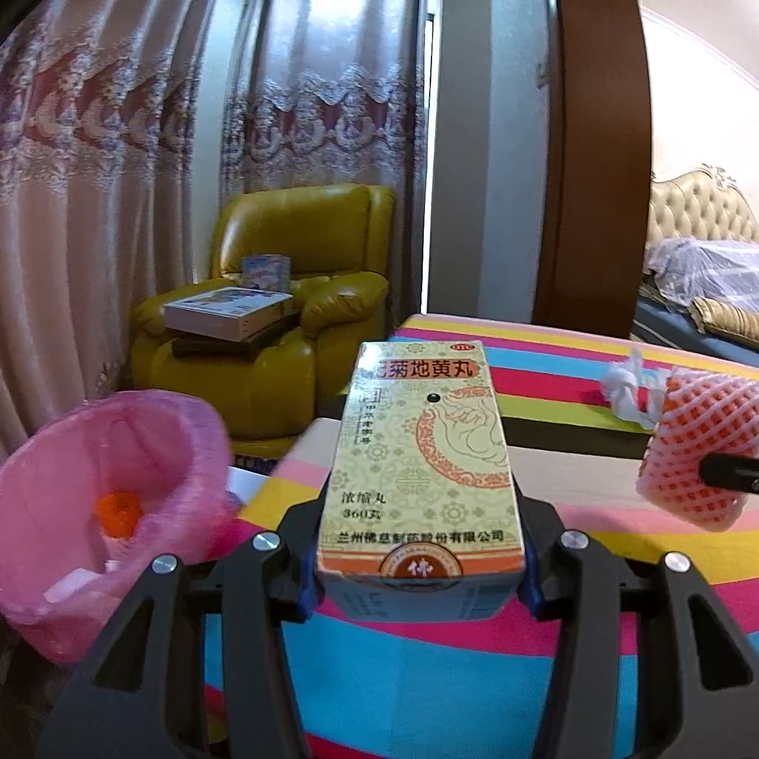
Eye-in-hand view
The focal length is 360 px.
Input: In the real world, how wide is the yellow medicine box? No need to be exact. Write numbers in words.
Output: two inches
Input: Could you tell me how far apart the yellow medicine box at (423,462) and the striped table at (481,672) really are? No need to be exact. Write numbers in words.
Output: five inches
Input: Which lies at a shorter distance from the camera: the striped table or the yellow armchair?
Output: the striped table
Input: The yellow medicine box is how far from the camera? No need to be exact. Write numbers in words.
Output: four inches
